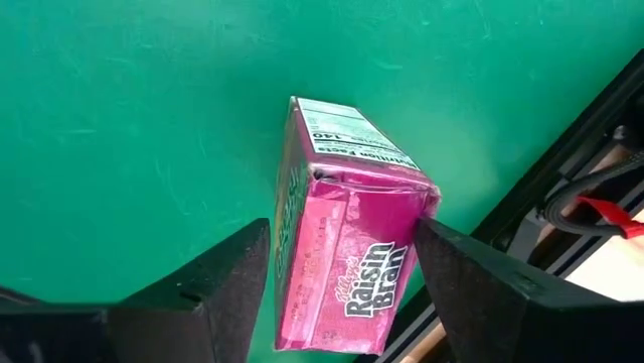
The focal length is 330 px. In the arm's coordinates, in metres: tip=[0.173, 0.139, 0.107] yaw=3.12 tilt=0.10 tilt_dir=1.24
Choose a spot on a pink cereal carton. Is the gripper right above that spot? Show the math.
Pink cereal carton: at (347, 227)
Where the gripper would land: (350, 236)
Gap right in the picture ~ -0.001 m
Gap up in the picture ~ 0.008 m
Picture right, in the arm's axes = (cos(yaw), sin(yaw)) = (cos(3.12), sin(3.12)) = (-1.000, 0.022)
Picture up, in the arm's axes = (-sin(yaw), cos(yaw)) = (-0.022, -1.000)
Move = gap right * picture right + gap up * picture up = -0.001 * (-1.000, 0.022) + 0.008 * (-0.022, -1.000) = (0.001, -0.008) m
New position = tip + move = (0.173, 0.139) + (0.001, -0.008) = (0.174, 0.131) m
Length of the move = sqrt(0.001**2 + (-0.008)**2) = 0.008 m
Lined up (within 0.02 m)? 0.008 < 0.02, so yes
